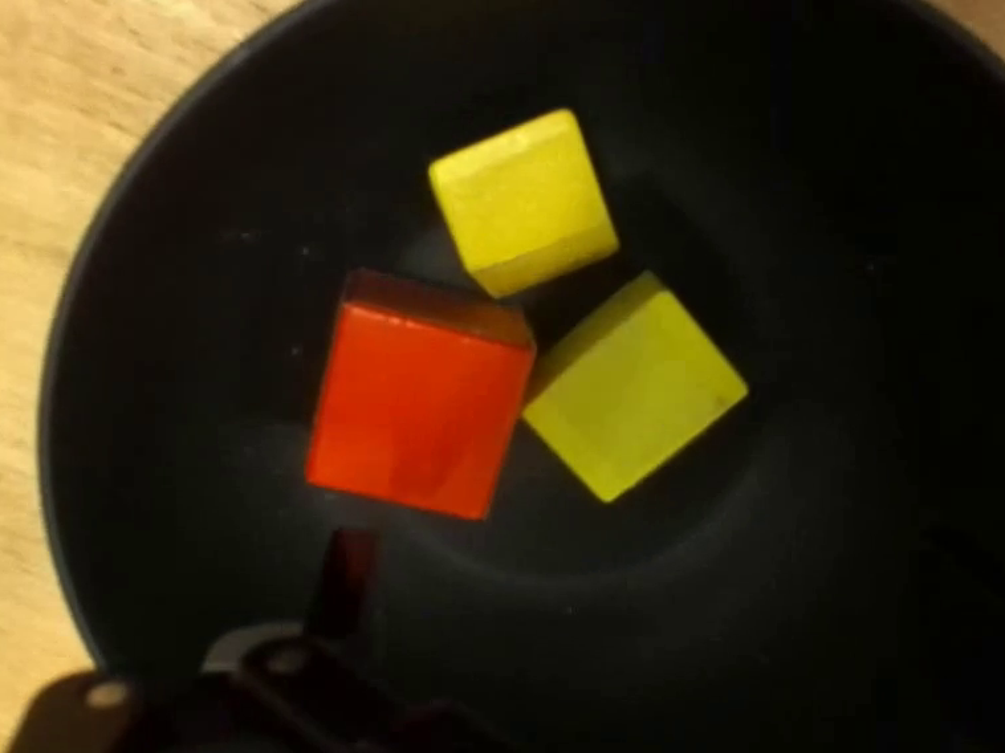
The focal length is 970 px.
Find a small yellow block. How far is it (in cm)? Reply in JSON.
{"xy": [517, 190], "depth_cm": 17.3}
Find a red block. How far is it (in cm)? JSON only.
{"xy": [423, 389], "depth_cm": 17.8}
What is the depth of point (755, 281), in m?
0.194
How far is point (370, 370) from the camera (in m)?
0.175
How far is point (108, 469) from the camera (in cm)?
15.6
